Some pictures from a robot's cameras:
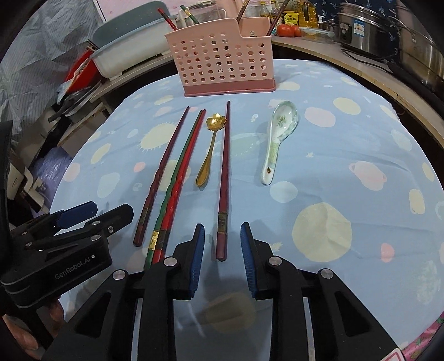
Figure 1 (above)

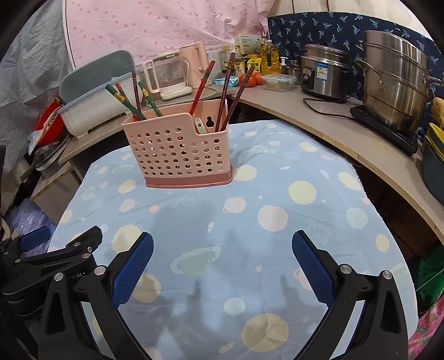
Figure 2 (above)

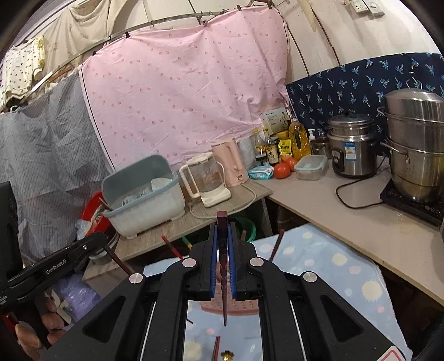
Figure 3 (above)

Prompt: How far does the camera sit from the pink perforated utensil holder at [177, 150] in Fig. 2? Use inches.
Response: ~10.9in

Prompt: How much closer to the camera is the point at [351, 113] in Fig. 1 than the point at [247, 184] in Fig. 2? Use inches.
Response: 4.7in

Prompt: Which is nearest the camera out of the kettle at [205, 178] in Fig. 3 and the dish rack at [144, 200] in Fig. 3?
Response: the dish rack

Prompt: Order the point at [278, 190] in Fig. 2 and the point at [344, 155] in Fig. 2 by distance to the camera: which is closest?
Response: the point at [278, 190] in Fig. 2

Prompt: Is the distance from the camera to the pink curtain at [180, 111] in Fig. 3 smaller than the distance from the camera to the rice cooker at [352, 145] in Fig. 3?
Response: no

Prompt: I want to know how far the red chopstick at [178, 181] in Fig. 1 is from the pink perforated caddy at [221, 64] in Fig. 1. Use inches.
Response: ~8.8in

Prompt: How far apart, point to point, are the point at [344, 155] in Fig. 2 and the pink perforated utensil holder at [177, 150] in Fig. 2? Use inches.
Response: ~15.6in

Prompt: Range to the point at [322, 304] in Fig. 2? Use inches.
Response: ~5.8in

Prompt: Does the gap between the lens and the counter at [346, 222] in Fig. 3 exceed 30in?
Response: no

